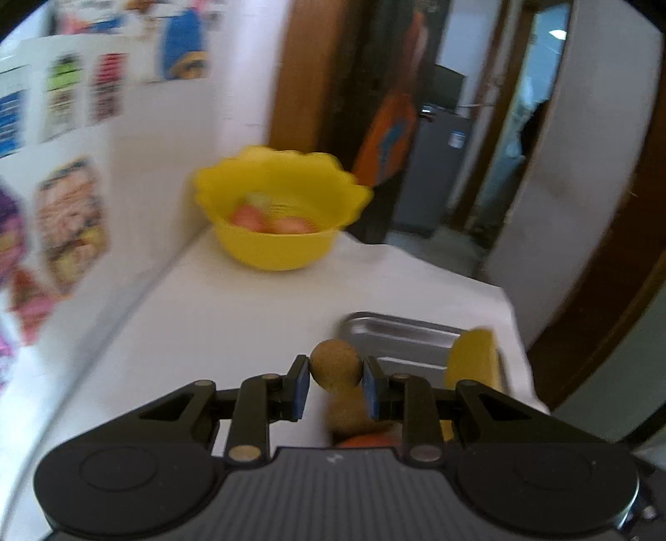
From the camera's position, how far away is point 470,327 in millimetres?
393

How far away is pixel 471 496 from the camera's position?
4.4 centimetres

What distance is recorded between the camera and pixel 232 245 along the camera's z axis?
35.1 centimetres

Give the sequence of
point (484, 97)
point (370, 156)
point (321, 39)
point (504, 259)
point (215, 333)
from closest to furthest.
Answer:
point (215, 333) < point (321, 39) < point (370, 156) < point (504, 259) < point (484, 97)

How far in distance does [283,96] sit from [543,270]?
115.4cm

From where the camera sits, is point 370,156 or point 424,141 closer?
point 370,156

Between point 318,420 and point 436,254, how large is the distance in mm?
1792

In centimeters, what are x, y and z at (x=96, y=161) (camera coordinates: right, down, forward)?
(-20.5, -10.8, 18.8)

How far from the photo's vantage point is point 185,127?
1.025ft

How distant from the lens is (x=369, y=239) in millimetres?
1322

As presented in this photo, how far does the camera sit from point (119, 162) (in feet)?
0.72

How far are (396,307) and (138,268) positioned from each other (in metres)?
0.32

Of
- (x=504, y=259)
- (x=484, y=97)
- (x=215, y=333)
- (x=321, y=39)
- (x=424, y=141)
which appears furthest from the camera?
(x=484, y=97)

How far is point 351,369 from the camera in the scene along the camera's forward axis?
0.14 meters

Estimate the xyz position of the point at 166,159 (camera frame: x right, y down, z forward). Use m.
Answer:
(-0.197, -0.149, 0.296)

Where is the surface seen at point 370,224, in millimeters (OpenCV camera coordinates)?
(135, -256, 1220)

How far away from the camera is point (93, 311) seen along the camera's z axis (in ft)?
0.74

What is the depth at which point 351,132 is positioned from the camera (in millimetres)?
658

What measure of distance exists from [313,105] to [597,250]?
0.88 m

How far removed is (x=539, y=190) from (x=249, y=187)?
1.33 metres

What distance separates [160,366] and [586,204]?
1.26m

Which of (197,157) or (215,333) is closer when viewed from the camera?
(215,333)

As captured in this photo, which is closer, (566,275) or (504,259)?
(566,275)
